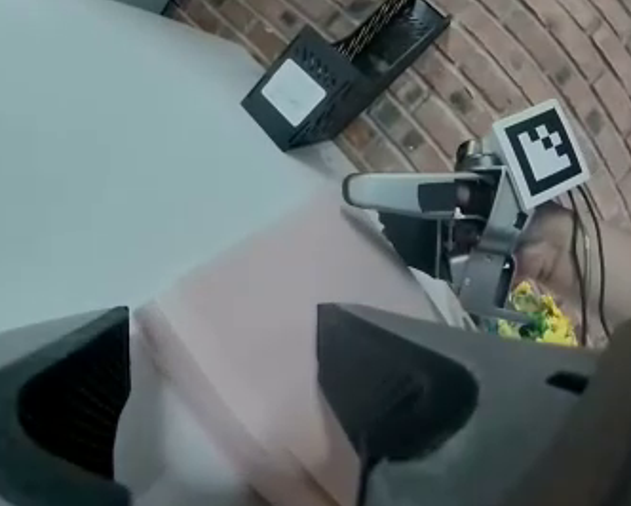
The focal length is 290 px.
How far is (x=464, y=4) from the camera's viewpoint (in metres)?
0.385

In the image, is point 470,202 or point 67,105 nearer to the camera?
point 67,105

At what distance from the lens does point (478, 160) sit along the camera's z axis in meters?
0.211

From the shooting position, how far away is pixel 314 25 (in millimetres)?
456

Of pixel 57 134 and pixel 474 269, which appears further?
pixel 474 269

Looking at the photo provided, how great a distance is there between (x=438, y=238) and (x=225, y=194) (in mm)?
177

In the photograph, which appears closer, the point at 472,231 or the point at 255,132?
the point at 472,231

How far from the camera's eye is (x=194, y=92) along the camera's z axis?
24.9 cm

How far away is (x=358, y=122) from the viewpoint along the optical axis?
0.528 m

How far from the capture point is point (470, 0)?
0.379 meters

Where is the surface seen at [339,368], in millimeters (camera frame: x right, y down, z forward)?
(8, 36, 94)

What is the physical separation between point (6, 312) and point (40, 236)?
0.123 ft

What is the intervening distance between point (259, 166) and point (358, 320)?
0.223 meters

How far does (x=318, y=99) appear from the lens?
29.1 centimetres

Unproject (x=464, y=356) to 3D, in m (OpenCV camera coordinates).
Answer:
(0.030, 0.021, 0.060)

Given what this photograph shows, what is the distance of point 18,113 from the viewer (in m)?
0.089

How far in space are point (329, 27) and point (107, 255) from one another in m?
0.564

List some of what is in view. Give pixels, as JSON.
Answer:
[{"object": "folder", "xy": [267, 261]}]
